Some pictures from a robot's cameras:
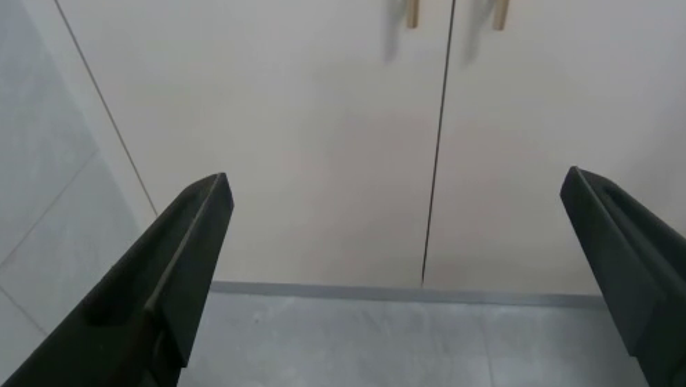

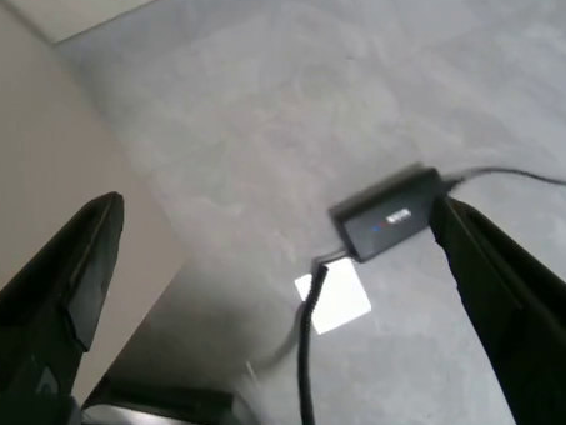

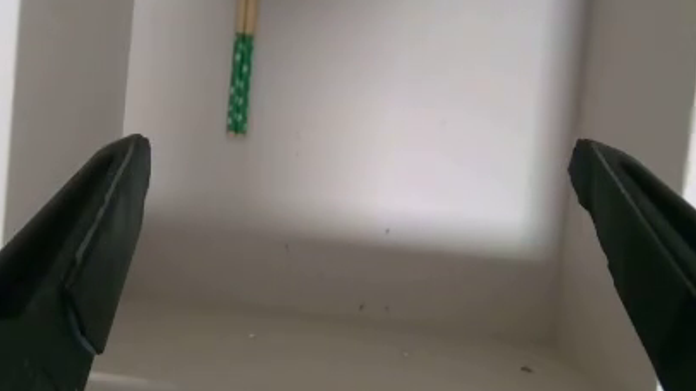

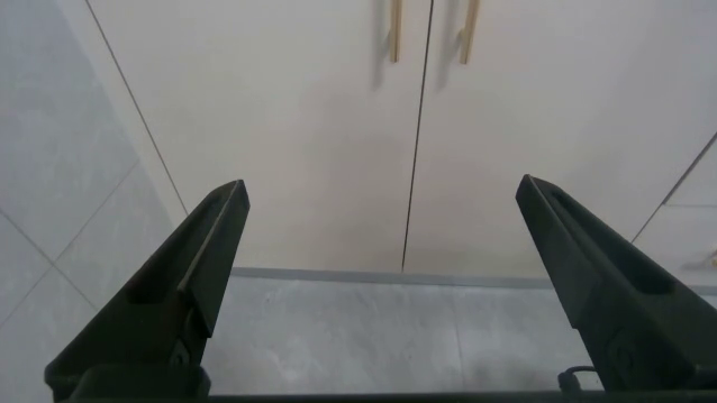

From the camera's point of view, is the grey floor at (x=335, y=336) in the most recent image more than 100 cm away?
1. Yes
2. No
2
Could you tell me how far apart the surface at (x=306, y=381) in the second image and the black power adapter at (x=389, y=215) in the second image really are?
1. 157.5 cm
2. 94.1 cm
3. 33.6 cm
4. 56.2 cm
3
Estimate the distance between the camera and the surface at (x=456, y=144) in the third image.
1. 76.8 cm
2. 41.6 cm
2
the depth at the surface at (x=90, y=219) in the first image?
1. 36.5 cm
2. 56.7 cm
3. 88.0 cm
2
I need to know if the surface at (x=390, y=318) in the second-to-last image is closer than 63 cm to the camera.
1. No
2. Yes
2
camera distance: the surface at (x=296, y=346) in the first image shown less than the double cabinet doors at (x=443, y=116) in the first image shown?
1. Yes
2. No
2
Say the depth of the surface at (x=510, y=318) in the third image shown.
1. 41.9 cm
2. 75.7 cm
1
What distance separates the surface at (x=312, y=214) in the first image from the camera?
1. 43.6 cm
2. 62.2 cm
2
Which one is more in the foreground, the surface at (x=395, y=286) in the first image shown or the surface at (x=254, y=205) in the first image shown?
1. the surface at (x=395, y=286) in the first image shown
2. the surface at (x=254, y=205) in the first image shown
2
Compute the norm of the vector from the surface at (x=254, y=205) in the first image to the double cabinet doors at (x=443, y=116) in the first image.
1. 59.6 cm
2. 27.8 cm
2
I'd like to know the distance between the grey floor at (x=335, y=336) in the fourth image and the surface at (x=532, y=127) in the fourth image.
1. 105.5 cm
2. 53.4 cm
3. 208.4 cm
2
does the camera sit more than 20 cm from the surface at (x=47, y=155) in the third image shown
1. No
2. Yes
2
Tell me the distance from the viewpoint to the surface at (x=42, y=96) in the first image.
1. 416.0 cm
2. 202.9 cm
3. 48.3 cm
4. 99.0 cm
3
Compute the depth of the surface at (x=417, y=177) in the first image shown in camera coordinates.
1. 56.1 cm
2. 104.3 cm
1
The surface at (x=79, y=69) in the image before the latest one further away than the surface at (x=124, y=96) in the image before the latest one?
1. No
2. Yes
1
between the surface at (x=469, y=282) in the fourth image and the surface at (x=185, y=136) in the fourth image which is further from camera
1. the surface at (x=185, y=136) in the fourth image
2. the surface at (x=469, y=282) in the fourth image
2
